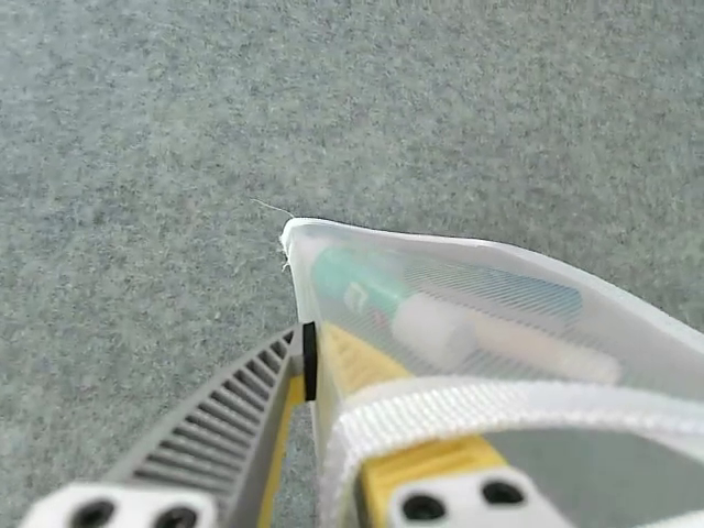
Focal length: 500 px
Can you see whether the point at (315,227) or the point at (578,63) is farther from the camera? Answer in a sentence.
Between the point at (315,227) and the point at (578,63), the more distant from the lens is the point at (578,63).

Give me the range from the camera to the point at (194,506). Answer in a sentence.
The distance between the lens and the point at (194,506) is 7.0 cm.

How far is the point at (199,254) from me, looking through this camera? Tell me briefly.
The depth of the point at (199,254) is 27.6 cm.

Estimate the camera's range to the point at (348,103). Tell me briefly.
The depth of the point at (348,103) is 31.7 cm.

Tell me if the point at (330,139) is beyond 66 cm from the camera.
no

How far does the point at (150,144) lie from the point of view of this shot? Answer in a sentence.
By my estimate, the point at (150,144) is 28.2 cm from the camera.

